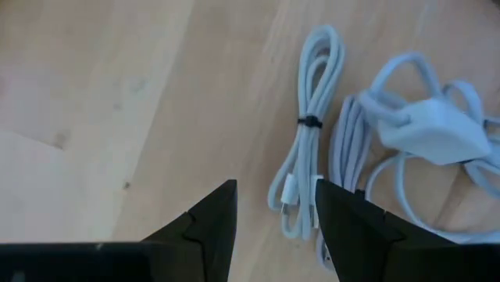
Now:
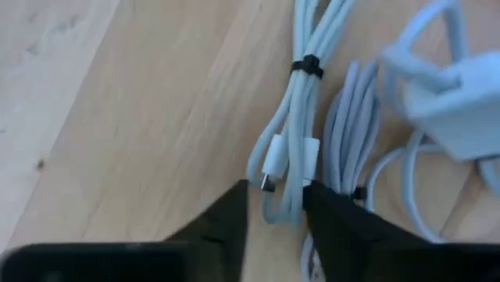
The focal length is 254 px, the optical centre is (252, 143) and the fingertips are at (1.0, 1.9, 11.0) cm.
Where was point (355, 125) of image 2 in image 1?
[350, 147]
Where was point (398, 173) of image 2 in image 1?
[391, 176]
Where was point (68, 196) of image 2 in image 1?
[145, 206]
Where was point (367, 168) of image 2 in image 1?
[365, 173]
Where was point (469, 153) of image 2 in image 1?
[443, 161]
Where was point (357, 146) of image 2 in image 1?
[352, 161]
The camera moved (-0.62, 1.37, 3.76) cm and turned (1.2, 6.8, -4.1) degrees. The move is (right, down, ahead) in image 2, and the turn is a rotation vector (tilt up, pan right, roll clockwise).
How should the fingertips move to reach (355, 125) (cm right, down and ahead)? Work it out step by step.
Match in image 1: (350, 147)
Lens distortion: small
With the camera's turn undone = (350, 147) rotated by (-1.2, -6.8, 4.1) degrees = (316, 158)
Disparity in x = 316 − 355 = -39 px
Pixels from centre = 316 − 252 = 64 px
Depth = (focal length × move right − pixels from centre × move ahead) ÷ disparity = (254 × (-0.62) − 64 × 3.76) ÷ (-39) = (-157.48 − 240.64) ÷ (-39) = -398.12 ÷ (-39) = 10.2 cm
Right of the camera = (x − centre x) × depth ÷ focal length = (355 − 252) × 10.2 ÷ 254 = 4.1 cm
Down from the camera = (y − centre y) × depth ÷ focal length = (125 − 143) × 10.2 ÷ 254 = -0.7 cm
From the fingertips = (right, down, depth) − fingertips = (4.1, -0.7, 10.2) − (1.0, 1.9, 11.0) = (3.1, -2.6, -0.8) cm
Between the fingers? no
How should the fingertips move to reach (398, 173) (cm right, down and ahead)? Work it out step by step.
Match in image 1: (391, 176)
Lens distortion: small
With the camera's turn undone = (391, 176) rotated by (-1.2, -6.8, 4.1) degrees = (352, 188)
Disparity in x = 352 − 398 = -46 px
Pixels from centre = 352 − 252 = 100 px
Depth = (focal length × move right − pixels from centre × move ahead) ÷ disparity = (254 × (-0.62) − 100 × 3.76) ÷ (-46) = (-157.48 − 376) ÷ (-46) = -533.48 ÷ (-46) = 11.6 cm
Right of the camera = (x − centre x) × depth ÷ focal length = (398 − 252) × 11.6 ÷ 254 = 6.7 cm
Down from the camera = (y − centre y) × depth ÷ focal length = (173 − 143) × 11.6 ÷ 254 = 1.4 cm
From the fingertips = (right, down, depth) − fingertips = (6.7, 1.4, 11.6) − (1.0, 1.9, 11.0) = (5.7, -0.5, 0.6) cm
Between the fingers? no
